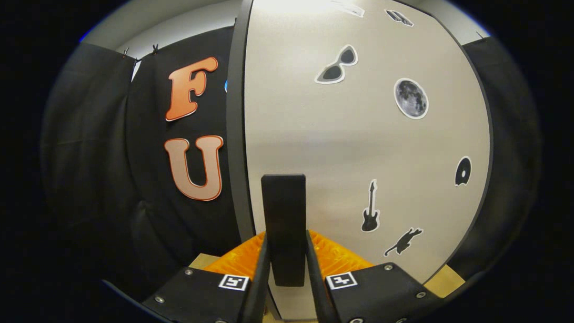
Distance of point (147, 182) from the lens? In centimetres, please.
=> 62.1 centimetres
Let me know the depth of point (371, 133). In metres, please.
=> 0.139 metres
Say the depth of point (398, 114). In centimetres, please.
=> 13.4 centimetres
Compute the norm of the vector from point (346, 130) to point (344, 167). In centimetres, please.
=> 3.8 centimetres
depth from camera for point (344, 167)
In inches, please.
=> 5.7 inches
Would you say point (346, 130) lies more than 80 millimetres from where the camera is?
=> Yes
